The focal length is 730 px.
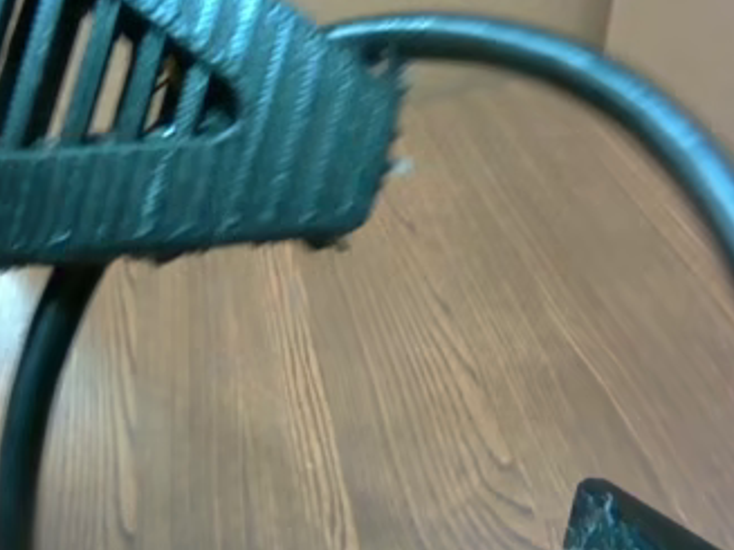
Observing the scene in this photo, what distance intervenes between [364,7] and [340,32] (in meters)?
0.764

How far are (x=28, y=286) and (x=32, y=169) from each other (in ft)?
2.451

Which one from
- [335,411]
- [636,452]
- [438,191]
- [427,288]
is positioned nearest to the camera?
[636,452]

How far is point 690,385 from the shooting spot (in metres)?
0.584

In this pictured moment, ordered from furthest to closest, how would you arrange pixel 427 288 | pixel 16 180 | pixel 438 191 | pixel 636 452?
1. pixel 438 191
2. pixel 427 288
3. pixel 636 452
4. pixel 16 180

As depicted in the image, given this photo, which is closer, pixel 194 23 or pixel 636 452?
pixel 194 23

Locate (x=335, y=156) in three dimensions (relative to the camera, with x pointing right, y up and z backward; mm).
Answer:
(-3, 11, -70)

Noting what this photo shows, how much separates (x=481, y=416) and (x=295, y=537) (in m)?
0.169

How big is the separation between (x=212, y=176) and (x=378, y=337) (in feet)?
1.902

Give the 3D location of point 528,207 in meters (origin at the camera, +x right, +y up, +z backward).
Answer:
(0.156, 0.067, -0.739)

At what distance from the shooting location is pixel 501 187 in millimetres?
762

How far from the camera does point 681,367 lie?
59.6 centimetres

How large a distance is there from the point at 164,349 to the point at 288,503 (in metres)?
0.197

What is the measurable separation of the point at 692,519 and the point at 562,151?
403 mm

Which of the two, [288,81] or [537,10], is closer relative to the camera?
[288,81]

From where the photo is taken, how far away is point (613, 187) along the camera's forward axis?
0.748 meters

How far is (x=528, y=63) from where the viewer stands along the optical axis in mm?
76

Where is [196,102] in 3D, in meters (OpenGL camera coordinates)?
(-0.016, 0.016, -0.067)

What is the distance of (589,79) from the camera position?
0.249 feet

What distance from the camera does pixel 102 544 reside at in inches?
20.76

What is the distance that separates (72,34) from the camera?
66 mm

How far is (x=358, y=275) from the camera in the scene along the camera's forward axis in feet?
2.284

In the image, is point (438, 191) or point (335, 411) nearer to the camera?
point (335, 411)
